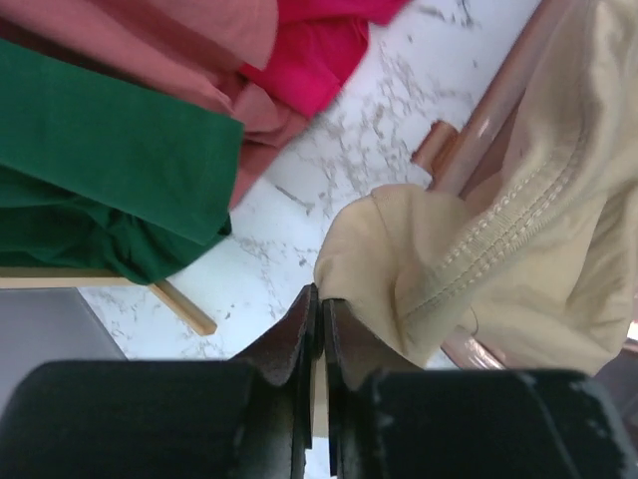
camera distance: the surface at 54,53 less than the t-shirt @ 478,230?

No

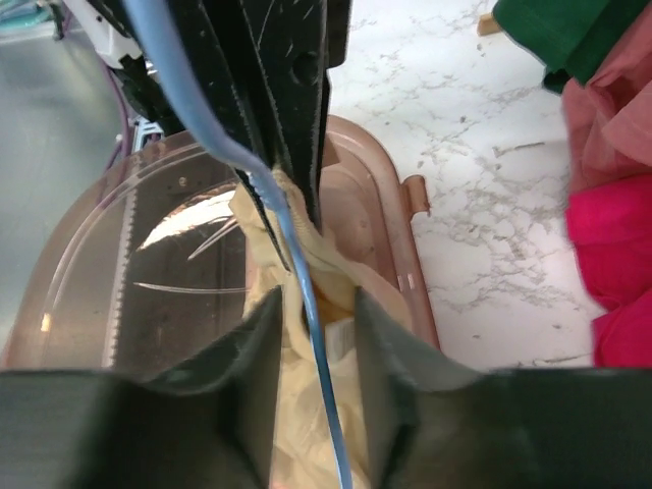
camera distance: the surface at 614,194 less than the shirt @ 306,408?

No

